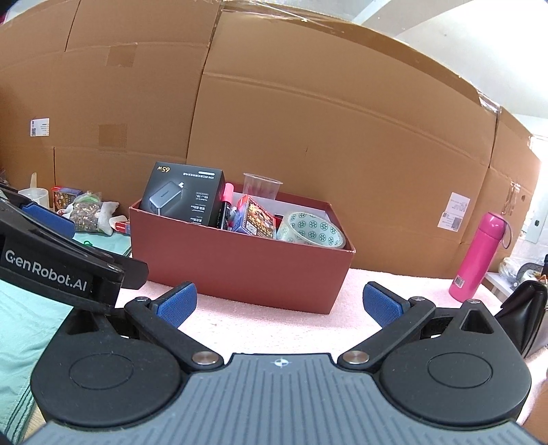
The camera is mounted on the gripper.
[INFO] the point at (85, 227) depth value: 37.8 centimeters
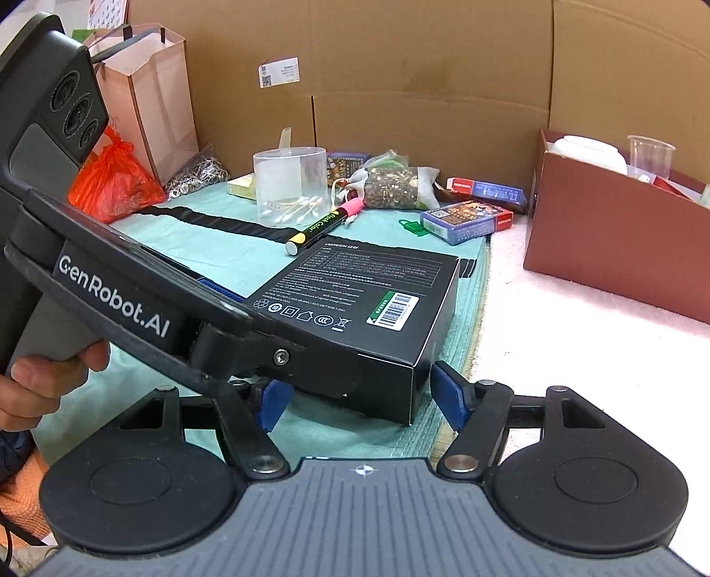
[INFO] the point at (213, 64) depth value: 45.6 centimeters
